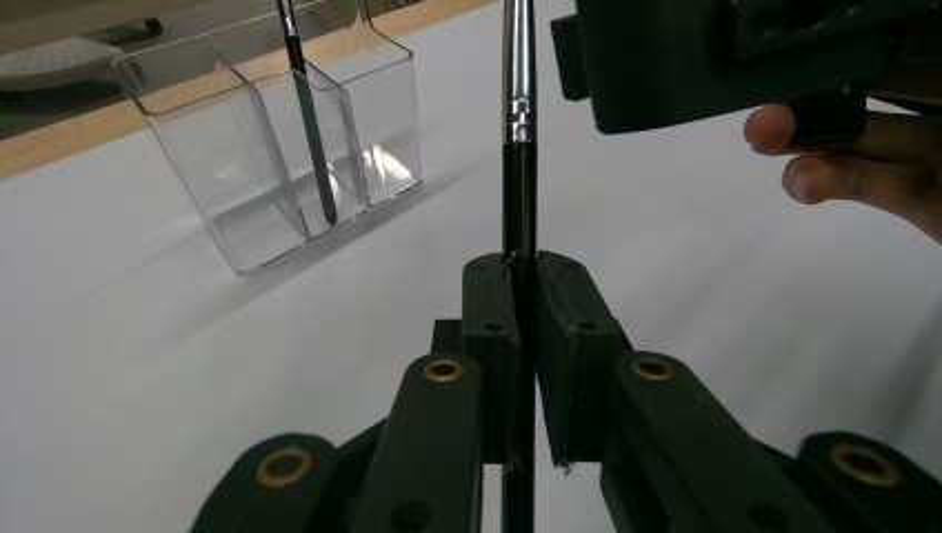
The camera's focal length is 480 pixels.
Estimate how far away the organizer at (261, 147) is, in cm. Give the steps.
Physical size ≈ 13.0 cm
Opposite edges: (175, 170), (409, 51)
Size in pixels = sqrt((409 - 175)^2 + (170 - 51)^2) = 263 px
Depth = focal length * physical size / size in pixels = 480 * 13.0 / 263 = 23.7 cm
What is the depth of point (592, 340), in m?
0.072
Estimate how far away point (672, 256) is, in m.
0.275
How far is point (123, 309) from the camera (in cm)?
24.8
